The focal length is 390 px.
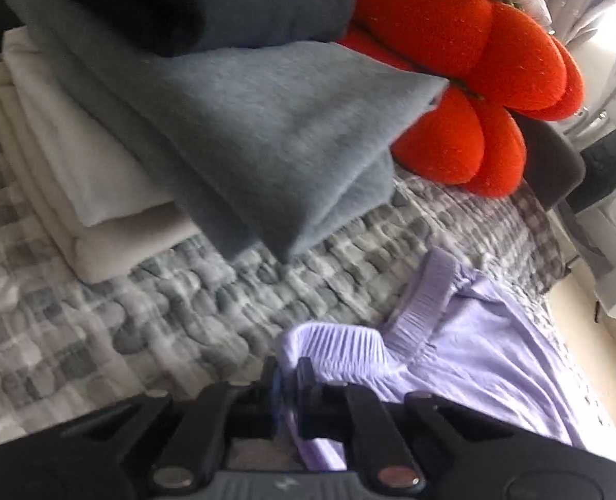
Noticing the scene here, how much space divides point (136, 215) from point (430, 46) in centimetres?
33.3

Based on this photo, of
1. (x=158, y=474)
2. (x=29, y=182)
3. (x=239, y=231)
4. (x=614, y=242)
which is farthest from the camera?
(x=614, y=242)

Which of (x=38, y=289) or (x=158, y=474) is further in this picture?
(x=38, y=289)

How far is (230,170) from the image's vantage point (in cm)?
12.4

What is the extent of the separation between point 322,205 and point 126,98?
0.09m

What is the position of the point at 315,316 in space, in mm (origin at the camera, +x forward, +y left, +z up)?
(234, -5, -40)

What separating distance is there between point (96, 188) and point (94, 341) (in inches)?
2.86

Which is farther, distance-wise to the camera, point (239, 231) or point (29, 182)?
point (29, 182)

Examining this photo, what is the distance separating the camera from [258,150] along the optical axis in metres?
0.12

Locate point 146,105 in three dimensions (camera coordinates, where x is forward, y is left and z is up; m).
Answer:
(0.127, 0.059, 0.055)

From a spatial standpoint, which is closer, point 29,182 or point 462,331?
point 29,182

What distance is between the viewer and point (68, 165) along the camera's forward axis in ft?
0.48

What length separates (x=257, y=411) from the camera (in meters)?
0.09

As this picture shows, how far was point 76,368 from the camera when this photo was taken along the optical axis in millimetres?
147

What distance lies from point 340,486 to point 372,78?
0.18 m

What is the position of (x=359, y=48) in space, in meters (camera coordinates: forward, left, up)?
(0.383, -0.059, 0.225)

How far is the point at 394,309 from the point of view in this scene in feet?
0.86

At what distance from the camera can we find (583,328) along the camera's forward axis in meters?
1.47

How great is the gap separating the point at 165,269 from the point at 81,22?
0.14 meters

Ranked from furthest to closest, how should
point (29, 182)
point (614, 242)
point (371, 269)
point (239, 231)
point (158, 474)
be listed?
point (614, 242) > point (371, 269) > point (29, 182) > point (239, 231) > point (158, 474)

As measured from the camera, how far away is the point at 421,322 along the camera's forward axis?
23.7 cm

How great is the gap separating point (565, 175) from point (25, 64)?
0.71 m

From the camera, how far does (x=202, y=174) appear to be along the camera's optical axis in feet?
0.43
